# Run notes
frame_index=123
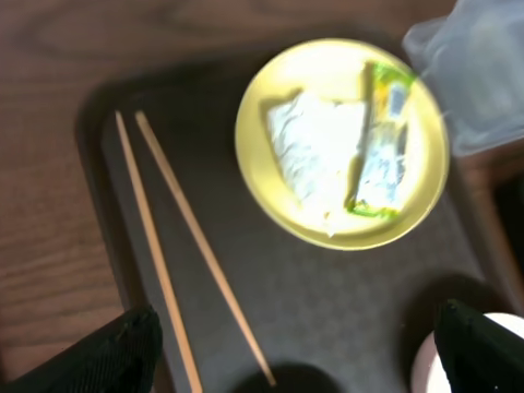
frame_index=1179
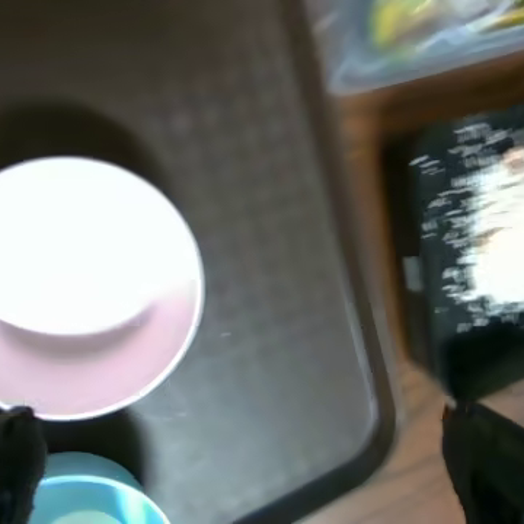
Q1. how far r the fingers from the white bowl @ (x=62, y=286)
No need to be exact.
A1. Around 18 cm.

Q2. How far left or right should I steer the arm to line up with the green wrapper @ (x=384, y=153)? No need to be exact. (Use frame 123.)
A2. Right by 8 cm.

